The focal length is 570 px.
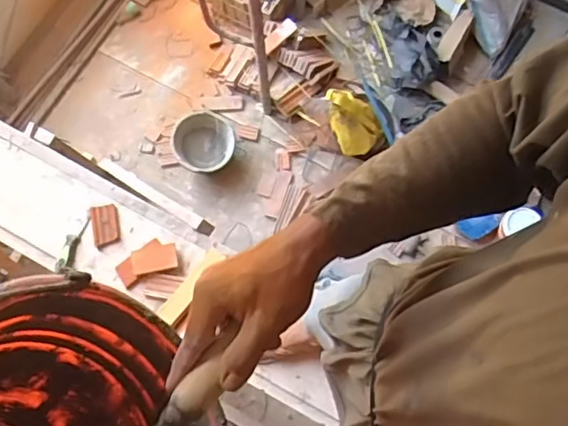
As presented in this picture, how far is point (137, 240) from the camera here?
59.42 inches

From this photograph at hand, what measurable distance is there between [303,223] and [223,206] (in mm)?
2136

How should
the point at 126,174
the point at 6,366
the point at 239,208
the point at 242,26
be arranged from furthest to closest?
the point at 242,26, the point at 239,208, the point at 126,174, the point at 6,366

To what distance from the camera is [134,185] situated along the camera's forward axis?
1869 millimetres

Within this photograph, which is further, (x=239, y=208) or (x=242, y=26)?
(x=242, y=26)

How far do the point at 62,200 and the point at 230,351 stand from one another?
1.249 metres

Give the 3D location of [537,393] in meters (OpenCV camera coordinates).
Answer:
(0.113, 0.080, 0.252)

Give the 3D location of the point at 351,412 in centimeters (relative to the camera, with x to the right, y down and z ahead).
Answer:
(7.0, 20.7, 59.1)

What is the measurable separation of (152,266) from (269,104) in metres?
1.338

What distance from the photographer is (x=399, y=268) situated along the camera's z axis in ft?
2.031

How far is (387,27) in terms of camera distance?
9.019 feet

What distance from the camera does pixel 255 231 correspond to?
248.8cm

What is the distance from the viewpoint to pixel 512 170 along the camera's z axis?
43.7cm

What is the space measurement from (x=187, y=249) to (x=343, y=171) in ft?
4.082

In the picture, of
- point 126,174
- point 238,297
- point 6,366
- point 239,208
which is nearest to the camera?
point 238,297

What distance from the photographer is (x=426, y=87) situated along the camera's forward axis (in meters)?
2.586

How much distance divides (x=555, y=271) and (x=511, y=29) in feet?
8.861

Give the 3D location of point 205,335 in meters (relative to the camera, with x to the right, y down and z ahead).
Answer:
(-0.058, 0.090, 0.422)

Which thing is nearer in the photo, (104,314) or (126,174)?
(104,314)

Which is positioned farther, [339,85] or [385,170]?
[339,85]

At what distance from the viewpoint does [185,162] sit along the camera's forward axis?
2531mm

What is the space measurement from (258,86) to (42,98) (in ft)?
3.288

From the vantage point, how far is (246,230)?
2.517 m
